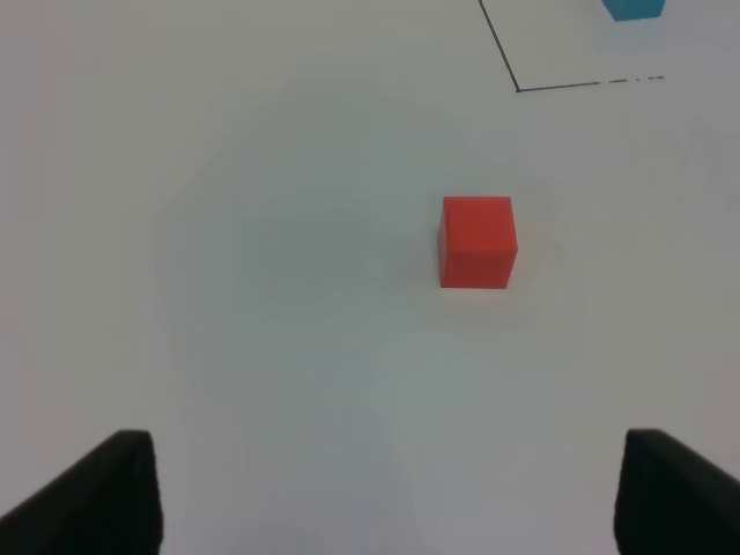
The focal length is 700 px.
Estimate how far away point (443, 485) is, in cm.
35.2
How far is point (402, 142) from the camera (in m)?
0.494
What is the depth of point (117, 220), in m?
0.441
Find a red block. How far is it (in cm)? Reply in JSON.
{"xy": [476, 239], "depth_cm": 38.4}
